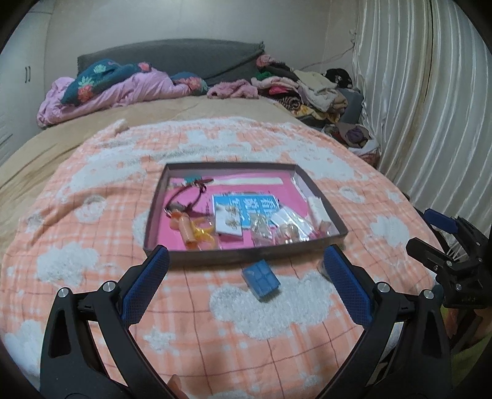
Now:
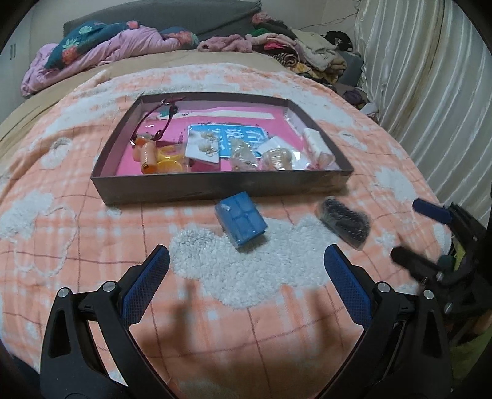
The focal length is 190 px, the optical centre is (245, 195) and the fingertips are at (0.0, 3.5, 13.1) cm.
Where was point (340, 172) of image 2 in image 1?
[337, 236]
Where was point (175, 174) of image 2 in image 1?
[212, 250]
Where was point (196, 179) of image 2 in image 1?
[227, 251]
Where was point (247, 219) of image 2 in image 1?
[266, 280]
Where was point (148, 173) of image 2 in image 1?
[192, 249]
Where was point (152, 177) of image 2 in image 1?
[195, 252]
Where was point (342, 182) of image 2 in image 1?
[339, 241]
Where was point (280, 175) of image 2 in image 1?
[289, 245]
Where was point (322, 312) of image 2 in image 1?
[321, 341]
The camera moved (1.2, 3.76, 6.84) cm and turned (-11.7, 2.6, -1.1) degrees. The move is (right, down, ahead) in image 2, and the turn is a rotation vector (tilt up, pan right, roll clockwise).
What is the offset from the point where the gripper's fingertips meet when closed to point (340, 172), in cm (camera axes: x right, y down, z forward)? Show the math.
In image 1: (337, 236)
Lens distortion: too large to triangulate
Depth ~ 20.7 cm
Right of the camera ~ 11.4 cm
Down from the camera ~ -2.8 cm
Offset = (right, down, depth) - fingertips = (11.4, -2.8, 20.7) - (0.0, 3.5, 13.1) = (11.4, -6.3, 7.6) cm
Between the fingers? no
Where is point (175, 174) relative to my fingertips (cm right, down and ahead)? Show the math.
In image 1: (212, 250)
Lens distortion: too large to triangulate
Depth ~ 15.7 cm
Right of the camera ~ -6.2 cm
Down from the camera ~ -1.8 cm
Offset = (right, down, depth) - fingertips = (-6.2, -1.8, 15.7) - (0.0, 3.5, 13.1) = (-6.2, -5.3, 2.6) cm
Between the fingers? no
